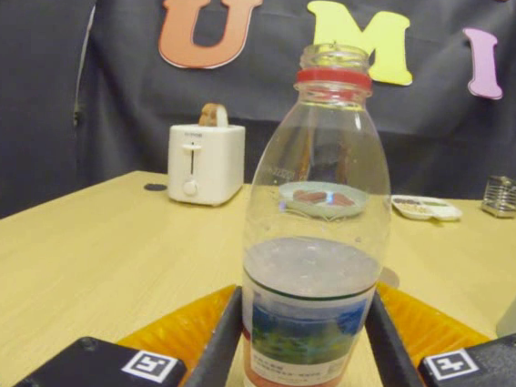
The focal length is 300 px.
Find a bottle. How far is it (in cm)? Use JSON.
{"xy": [315, 262], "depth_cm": 10.4}
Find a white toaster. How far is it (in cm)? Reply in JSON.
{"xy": [205, 161], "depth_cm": 51.4}
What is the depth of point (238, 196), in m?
0.62
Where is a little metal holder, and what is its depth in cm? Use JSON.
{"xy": [501, 196], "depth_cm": 62.3}
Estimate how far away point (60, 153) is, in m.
0.64
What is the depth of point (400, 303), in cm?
12.4
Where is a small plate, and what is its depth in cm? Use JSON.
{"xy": [426, 207], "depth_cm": 63.0}
